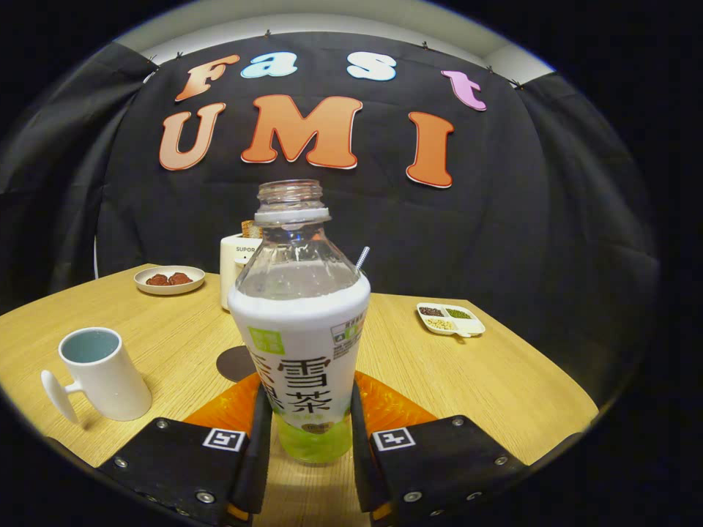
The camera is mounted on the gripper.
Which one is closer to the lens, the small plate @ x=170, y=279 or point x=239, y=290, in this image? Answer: point x=239, y=290
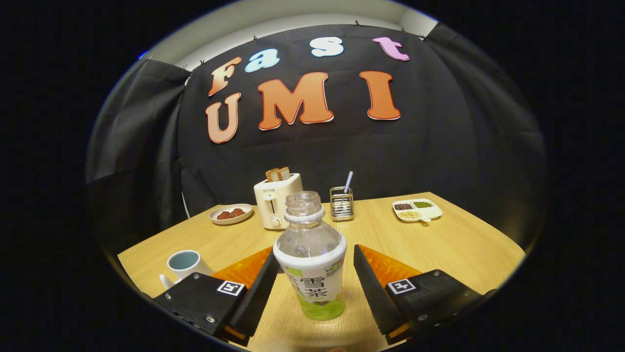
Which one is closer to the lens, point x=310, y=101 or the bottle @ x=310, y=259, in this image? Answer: the bottle @ x=310, y=259
